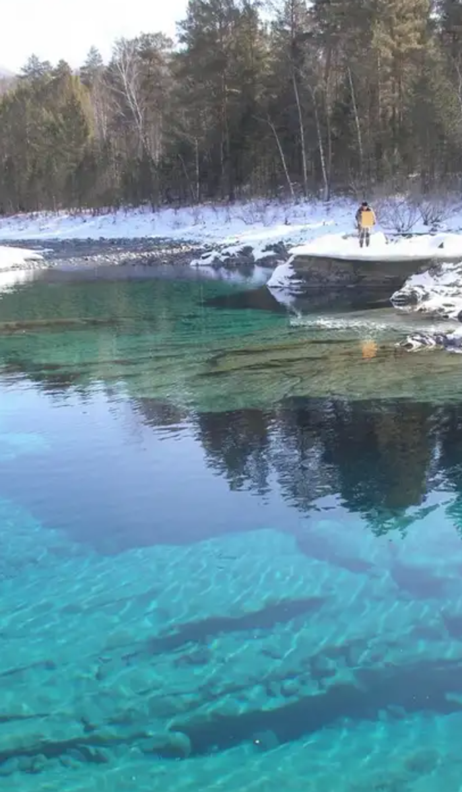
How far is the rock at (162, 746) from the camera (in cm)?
462.1
